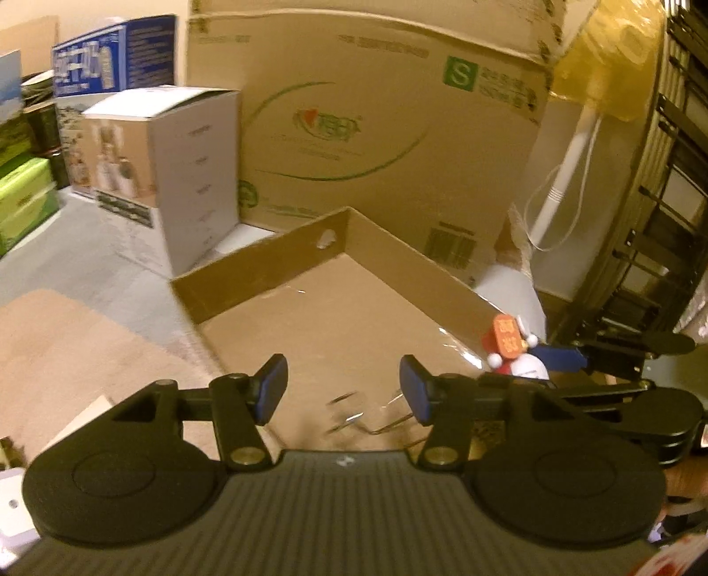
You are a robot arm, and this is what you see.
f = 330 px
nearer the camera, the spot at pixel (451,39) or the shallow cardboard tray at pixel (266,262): spot at pixel (451,39)
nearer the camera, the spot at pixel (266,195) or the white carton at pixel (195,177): white carton at pixel (195,177)
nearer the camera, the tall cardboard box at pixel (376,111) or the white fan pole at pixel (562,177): tall cardboard box
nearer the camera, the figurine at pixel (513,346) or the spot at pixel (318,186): figurine at pixel (513,346)
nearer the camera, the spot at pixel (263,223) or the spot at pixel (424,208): spot at pixel (424,208)
